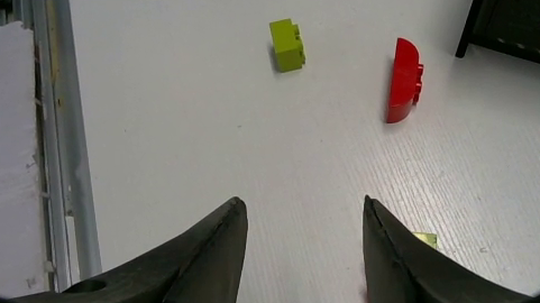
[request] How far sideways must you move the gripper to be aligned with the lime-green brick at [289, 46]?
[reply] I'd say 0.023 m left.
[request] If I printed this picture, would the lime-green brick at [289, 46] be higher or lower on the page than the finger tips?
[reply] In the picture, the lime-green brick at [289, 46] appears higher than the finger tips.
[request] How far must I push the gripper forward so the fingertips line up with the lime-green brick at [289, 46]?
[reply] Close to 0.222 m.
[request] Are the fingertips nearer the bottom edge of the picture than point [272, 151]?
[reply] Yes.
